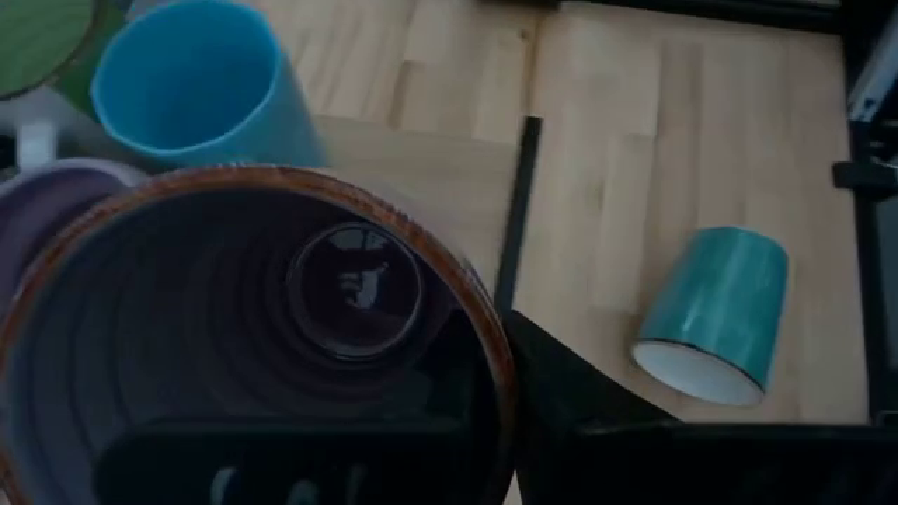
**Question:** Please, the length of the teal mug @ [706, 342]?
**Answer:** I'd say 144 mm.

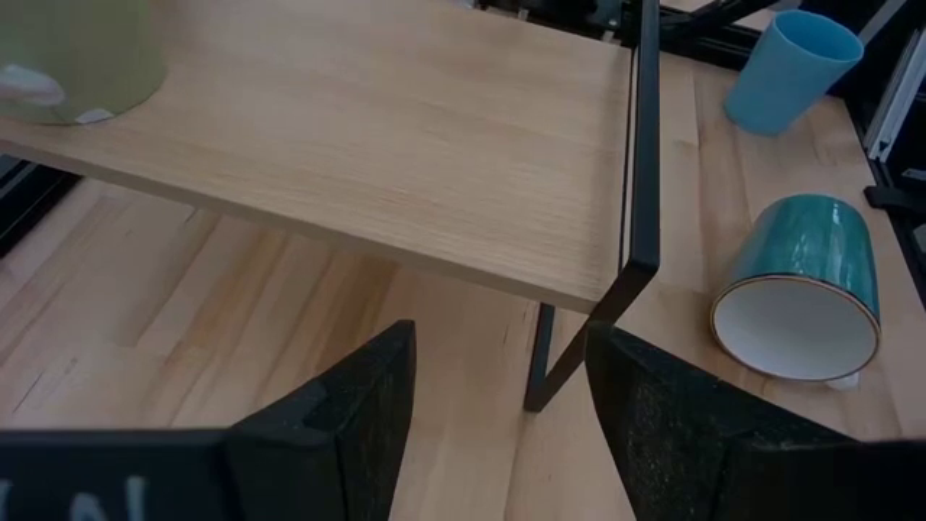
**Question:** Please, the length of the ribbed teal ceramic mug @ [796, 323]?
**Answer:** I'd say 141 mm.

